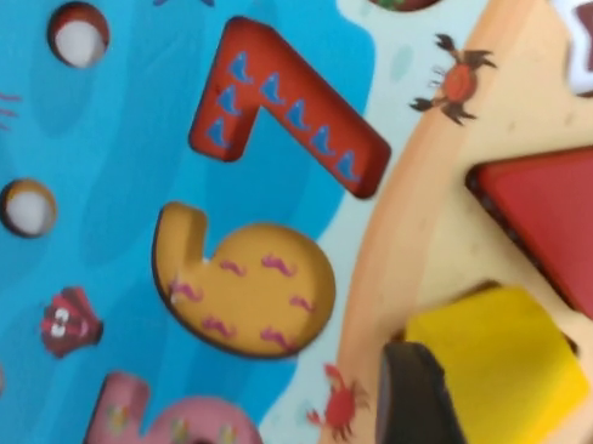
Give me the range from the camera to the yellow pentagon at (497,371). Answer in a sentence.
The camera is separated from the yellow pentagon at (497,371) by 13.2 cm.
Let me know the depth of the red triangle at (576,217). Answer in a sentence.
The estimated depth of the red triangle at (576,217) from the camera is 13.8 cm.
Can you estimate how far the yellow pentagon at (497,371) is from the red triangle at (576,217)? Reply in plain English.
Straight-line distance, the red triangle at (576,217) to the yellow pentagon at (497,371): 3.2 cm.
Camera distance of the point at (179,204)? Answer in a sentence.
Relative to the camera, the point at (179,204) sits at a depth of 14.4 cm.
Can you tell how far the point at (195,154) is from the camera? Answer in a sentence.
The point at (195,154) has a depth from the camera of 14.2 cm.
